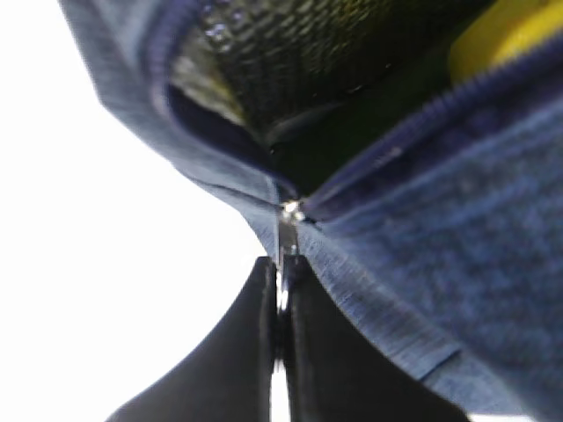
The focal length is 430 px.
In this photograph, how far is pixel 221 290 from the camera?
0.673 feet

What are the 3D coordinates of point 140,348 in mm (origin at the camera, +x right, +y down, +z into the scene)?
(-65, 70, 197)

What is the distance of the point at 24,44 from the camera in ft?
0.883

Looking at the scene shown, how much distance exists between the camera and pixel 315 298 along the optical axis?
93 mm

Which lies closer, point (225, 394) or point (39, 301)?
point (225, 394)

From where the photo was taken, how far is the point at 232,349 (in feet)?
0.246

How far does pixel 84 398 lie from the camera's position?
0.190 m

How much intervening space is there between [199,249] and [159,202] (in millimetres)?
35

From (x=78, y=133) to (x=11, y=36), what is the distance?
0.294 ft

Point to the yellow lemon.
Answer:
[506, 35]

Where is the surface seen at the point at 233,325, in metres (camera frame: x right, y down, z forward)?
(-0.010, 0.025, 0.083)

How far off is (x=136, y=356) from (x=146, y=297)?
0.086ft

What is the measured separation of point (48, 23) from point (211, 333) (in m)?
0.274

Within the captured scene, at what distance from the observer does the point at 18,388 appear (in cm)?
19.4

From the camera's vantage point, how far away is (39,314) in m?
0.206

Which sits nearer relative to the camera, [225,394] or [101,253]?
[225,394]

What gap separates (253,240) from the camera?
0.699 ft
